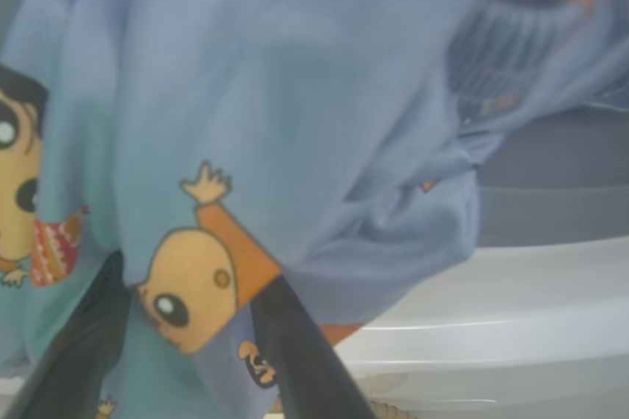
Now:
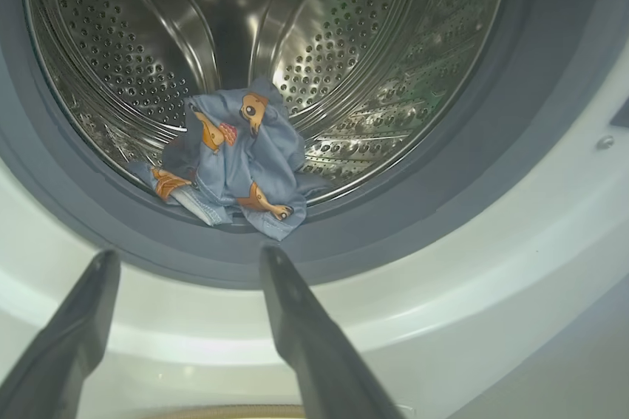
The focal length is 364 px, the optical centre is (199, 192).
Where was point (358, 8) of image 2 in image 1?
out of view
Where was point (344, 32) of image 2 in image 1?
out of view
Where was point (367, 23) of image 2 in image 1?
out of view
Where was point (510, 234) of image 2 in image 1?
out of view
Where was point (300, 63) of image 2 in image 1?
out of view
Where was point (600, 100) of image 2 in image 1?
out of view
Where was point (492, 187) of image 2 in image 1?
out of view
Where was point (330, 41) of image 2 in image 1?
out of view
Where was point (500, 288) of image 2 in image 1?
out of view
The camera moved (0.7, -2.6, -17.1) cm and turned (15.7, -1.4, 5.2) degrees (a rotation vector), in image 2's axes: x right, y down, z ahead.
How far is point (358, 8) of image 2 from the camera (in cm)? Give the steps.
In image 1: out of view, so can't triangulate
Depth by eye ≈ 45.4 cm
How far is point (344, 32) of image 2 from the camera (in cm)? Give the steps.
In image 1: out of view, so can't triangulate
Depth by eye ≈ 47.0 cm
